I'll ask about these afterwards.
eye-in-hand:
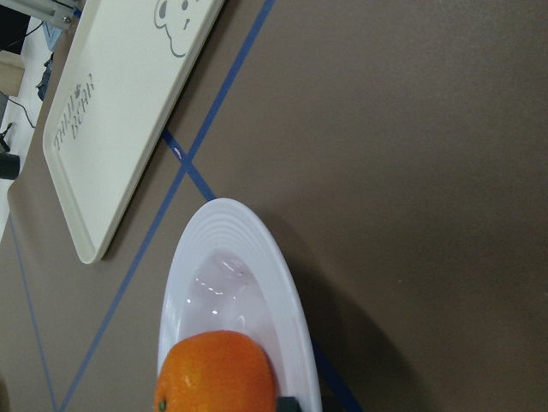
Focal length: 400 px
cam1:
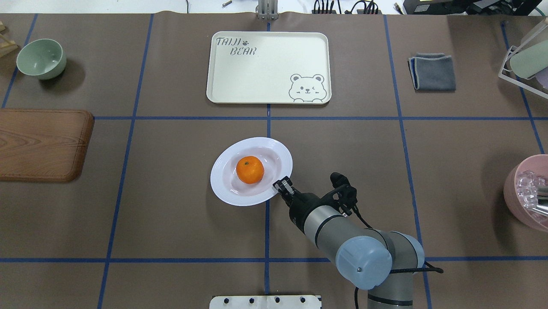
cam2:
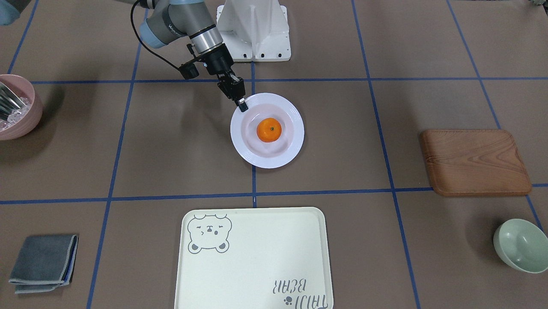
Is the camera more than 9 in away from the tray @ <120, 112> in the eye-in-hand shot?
yes
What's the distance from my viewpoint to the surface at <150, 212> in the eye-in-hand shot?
14.8 in
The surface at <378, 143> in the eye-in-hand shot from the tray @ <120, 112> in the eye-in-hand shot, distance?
12.5 in
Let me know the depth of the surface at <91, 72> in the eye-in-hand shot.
19.5 in
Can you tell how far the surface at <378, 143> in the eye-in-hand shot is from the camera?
8.5 in
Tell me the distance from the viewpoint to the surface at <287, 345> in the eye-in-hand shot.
6.2 in
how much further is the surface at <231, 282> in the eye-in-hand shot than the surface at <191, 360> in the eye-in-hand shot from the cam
1.9 in
